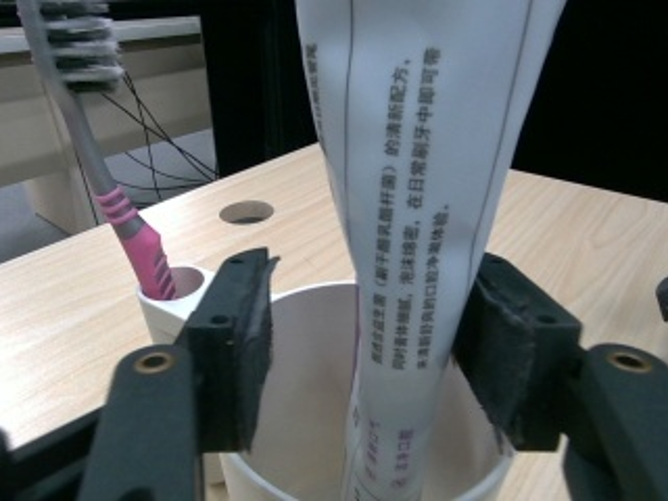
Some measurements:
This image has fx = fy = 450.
[INFO] depth to the toothbrush at (107, 178): 0.12 meters.
[INFO] the cup at (301, 345) depth value: 0.15 meters.
[INFO] depth reading for the white toothpaste tube at (412, 209): 0.07 meters.
[INFO] the spot at pixel (155, 101) depth from viewpoint: 1.48 meters.
